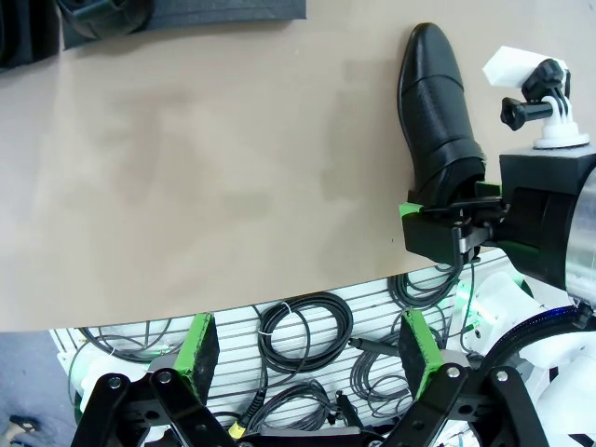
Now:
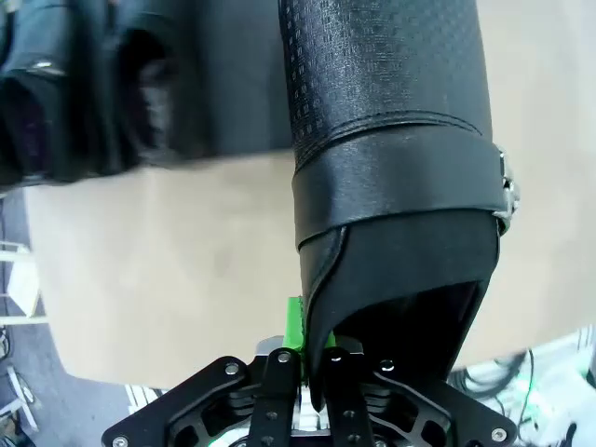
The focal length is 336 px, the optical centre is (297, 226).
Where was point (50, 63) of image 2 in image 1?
out of view
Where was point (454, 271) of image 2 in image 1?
on the gripper
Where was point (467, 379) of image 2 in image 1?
[408, 284]
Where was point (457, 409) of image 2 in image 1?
on the gripper
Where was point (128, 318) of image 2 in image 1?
[42, 247]
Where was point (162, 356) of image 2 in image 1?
[86, 286]
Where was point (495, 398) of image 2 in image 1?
[435, 305]
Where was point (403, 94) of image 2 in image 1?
moved
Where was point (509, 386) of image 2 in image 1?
[449, 293]
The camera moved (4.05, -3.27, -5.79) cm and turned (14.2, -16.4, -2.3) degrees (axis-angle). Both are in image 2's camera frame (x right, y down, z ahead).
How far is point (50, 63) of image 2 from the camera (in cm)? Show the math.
Same point in image 1: out of view, so can't triangulate
Estimated depth ~ 23.8 cm
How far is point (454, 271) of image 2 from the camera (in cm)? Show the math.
Same point in image 1: it moves with the camera, so can't triangulate
Estimated depth ~ 8.1 cm
